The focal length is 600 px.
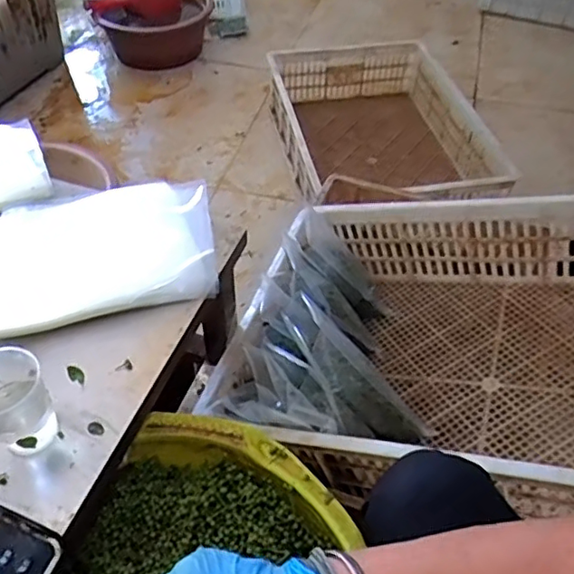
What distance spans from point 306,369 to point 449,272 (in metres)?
0.381

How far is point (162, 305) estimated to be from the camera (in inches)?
25.34

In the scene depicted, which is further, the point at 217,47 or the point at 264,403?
the point at 217,47

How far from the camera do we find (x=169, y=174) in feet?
4.873

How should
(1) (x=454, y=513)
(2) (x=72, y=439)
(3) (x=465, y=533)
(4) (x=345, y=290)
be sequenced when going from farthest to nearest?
(4) (x=345, y=290) > (2) (x=72, y=439) > (1) (x=454, y=513) > (3) (x=465, y=533)

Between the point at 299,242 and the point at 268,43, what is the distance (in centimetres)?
122.7

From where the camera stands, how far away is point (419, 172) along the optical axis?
149.6 centimetres

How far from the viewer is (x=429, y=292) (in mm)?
1000

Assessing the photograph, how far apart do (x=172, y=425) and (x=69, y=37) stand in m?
1.717

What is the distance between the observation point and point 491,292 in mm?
954

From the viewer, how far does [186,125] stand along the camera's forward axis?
1.619 m

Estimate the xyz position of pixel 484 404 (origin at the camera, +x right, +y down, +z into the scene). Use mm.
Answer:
(269, 159, 815)

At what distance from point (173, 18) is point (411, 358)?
1423 mm

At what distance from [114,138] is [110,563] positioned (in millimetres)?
1261

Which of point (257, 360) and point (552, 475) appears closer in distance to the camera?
point (552, 475)

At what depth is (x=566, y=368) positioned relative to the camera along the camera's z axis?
2.727ft

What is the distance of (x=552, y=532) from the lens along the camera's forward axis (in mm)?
370

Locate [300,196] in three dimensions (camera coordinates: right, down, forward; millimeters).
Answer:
(30, -209, 1393)

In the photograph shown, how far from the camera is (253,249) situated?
1.326m

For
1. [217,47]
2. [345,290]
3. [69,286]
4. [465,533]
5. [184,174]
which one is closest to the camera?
[465,533]

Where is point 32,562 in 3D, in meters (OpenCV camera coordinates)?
(-0.193, 0.209, 0.455)

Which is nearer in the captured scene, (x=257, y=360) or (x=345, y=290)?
(x=257, y=360)

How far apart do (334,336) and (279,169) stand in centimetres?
82.2
